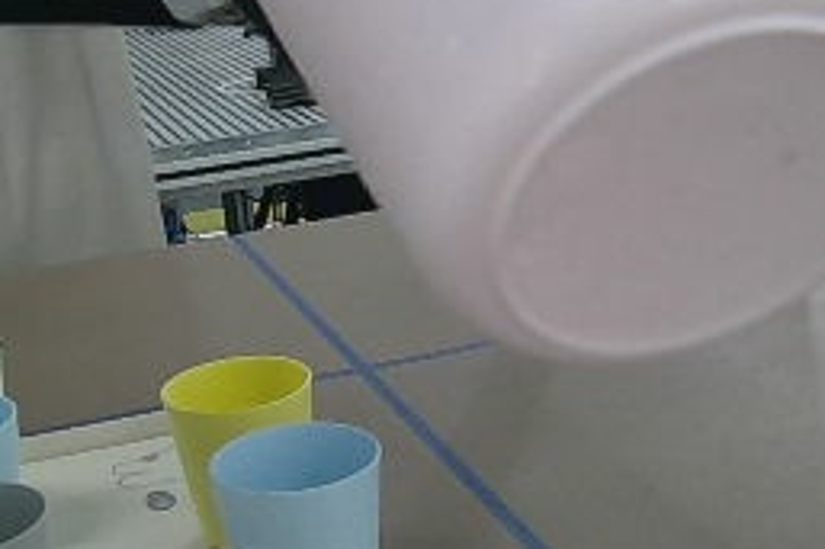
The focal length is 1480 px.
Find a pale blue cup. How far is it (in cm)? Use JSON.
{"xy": [293, 483], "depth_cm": 69.1}
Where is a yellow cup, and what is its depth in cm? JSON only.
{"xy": [223, 396], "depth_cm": 78.0}
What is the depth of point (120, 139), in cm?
185.9
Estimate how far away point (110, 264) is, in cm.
130.6
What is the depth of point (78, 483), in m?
0.860
